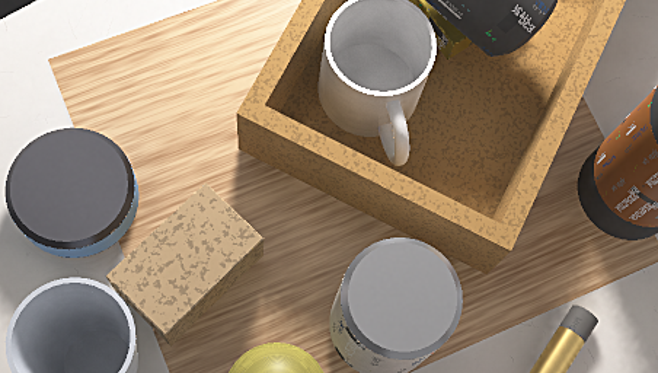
Comparing the surface at (389, 267) and the surface at (564, 66), the smaller distance from the camera belongs to the surface at (389, 267).
Comparing the surface at (280, 86) and the surface at (353, 318), the smaller distance from the camera belongs to the surface at (353, 318).
Comparing the surface at (450, 330) and the surface at (332, 344), the smaller distance from the camera belongs to the surface at (450, 330).
